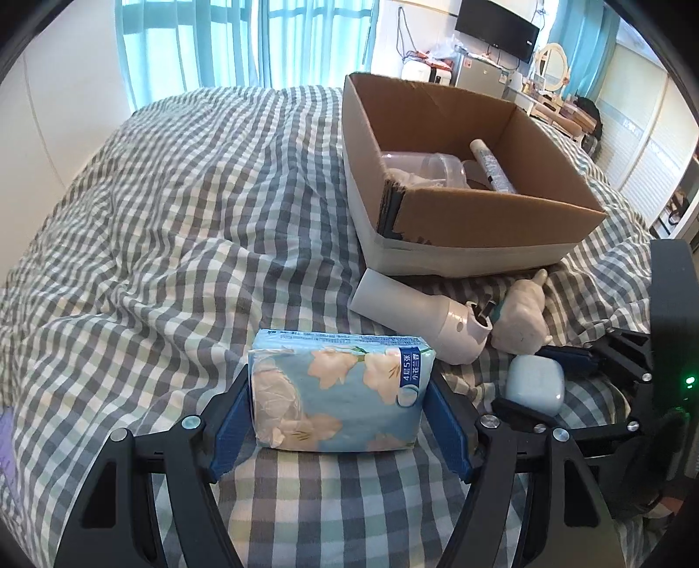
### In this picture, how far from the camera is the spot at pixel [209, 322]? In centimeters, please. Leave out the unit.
15.9

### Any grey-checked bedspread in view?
yes

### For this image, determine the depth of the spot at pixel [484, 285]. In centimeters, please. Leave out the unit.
21.6

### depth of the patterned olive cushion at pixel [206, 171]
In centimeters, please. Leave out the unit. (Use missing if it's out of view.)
missing

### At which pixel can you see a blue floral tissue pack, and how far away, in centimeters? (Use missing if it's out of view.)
[336, 393], 9.6 cm

